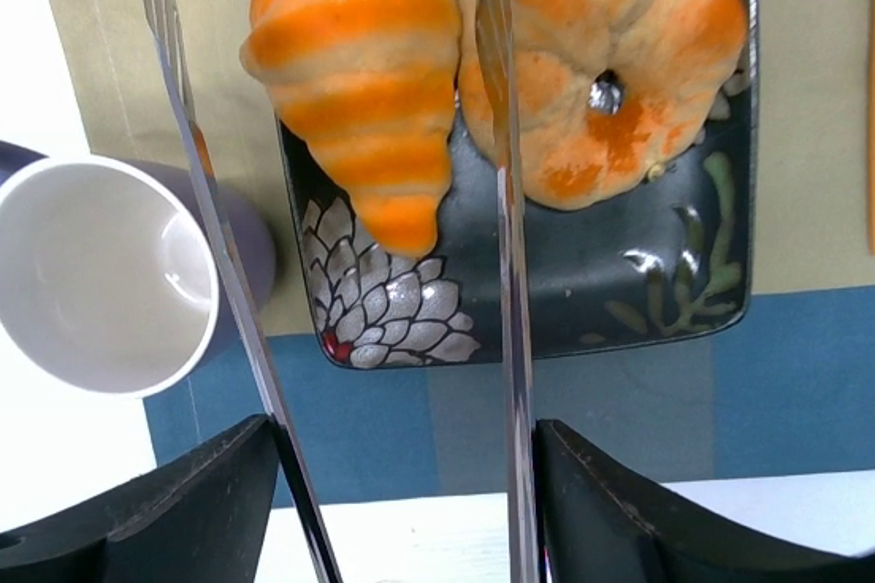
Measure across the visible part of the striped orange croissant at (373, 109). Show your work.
True span ≈ 6.7 cm
Edges: (273, 105), (454, 114)
Span in pixels = √((454 - 273)² + (114 - 105)²) = 181 px
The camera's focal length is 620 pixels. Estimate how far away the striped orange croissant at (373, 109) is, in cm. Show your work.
Depth = focal length × true span / span in pixels = 620 × 6.7 / 181 = 23.0 cm
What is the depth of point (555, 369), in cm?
30.3
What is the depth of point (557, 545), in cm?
12.5
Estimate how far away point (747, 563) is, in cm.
6.3
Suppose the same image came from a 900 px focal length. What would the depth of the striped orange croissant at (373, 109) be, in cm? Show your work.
Depth = focal length × true span / span in pixels = 900 × 6.7 / 181 = 33.3 cm
